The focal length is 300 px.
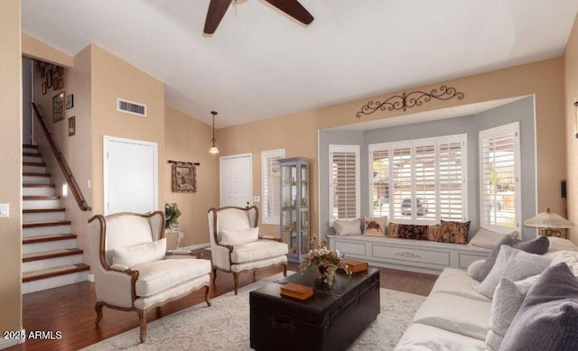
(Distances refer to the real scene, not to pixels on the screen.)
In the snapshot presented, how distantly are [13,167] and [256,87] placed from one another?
349cm

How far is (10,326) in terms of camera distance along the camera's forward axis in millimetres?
2652

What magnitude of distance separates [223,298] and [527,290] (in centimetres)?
312

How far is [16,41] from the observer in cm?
278

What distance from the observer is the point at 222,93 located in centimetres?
562

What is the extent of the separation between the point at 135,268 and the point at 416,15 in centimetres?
400

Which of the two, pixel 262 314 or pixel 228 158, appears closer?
pixel 262 314

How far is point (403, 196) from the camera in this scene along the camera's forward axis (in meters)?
5.42

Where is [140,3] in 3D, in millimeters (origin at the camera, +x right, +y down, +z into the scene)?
(-1836, -2132, 3711)

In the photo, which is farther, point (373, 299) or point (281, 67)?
point (281, 67)

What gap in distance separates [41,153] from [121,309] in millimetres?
5180

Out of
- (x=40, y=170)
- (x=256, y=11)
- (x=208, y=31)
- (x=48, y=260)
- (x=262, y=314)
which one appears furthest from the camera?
(x=40, y=170)

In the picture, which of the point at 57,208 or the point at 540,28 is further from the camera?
the point at 57,208

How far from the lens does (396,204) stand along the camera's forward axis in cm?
548

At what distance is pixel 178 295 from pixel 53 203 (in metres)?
3.78

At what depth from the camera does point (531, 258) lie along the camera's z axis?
89.1 inches

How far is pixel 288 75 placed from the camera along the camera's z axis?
473 centimetres

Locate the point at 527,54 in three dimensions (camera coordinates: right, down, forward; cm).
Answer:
(288, -146, 362)

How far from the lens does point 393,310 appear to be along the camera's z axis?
10.9 feet

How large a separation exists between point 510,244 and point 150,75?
571 cm

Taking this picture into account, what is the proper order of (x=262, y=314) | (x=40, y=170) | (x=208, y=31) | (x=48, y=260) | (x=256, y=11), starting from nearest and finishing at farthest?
(x=262, y=314) < (x=208, y=31) < (x=256, y=11) < (x=48, y=260) < (x=40, y=170)

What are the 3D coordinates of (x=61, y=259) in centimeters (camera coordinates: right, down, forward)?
(-344, 127, 454)

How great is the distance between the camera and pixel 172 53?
15.0 ft
